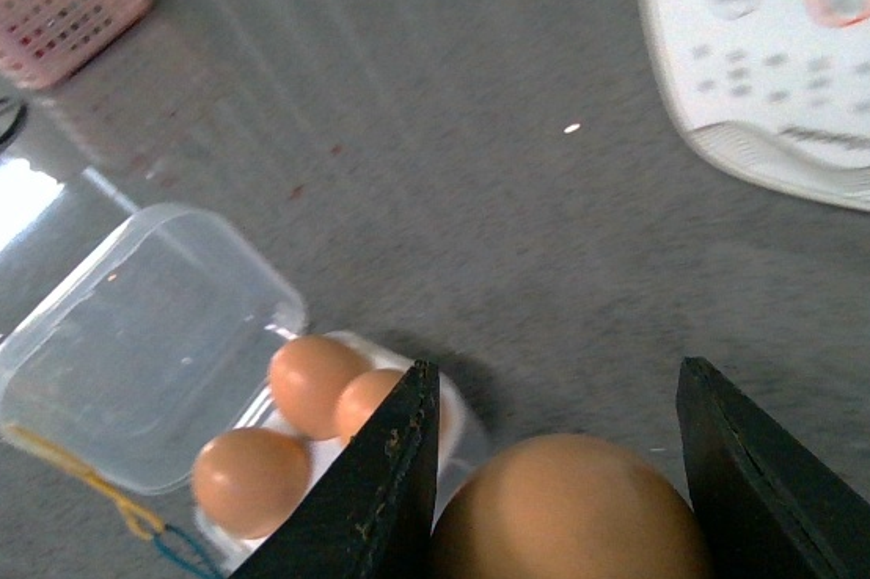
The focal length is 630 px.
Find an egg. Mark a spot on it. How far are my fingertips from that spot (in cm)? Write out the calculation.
Where the fingertips would meet: pixel (542, 380), depth ≈ 10.0 cm
Egg: pixel (566, 521), depth ≈ 7.4 cm
Forward = object depth − fingertip depth = 7.4 − 10.0 = -2.6 cm
Right of the fingertips ≈ 0.1 cm
Down from the fingertips ≈ 1.1 cm
Distance = √(forward² + right² + down²) = √((-2.6)² + 0.1² + 1.1²) = 2.8 cm
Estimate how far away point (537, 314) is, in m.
0.302
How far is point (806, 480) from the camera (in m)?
0.070
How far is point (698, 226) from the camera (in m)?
0.295
